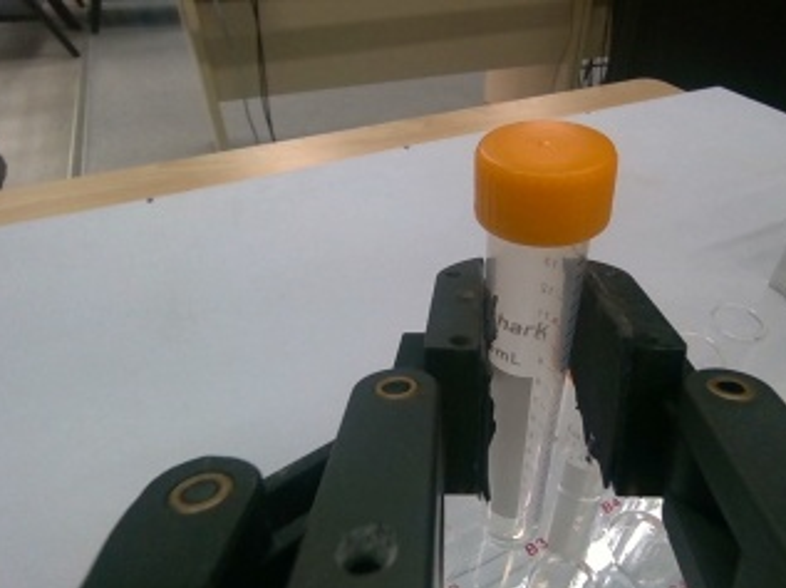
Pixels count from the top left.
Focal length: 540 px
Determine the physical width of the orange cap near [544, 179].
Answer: 1.9 centimetres.
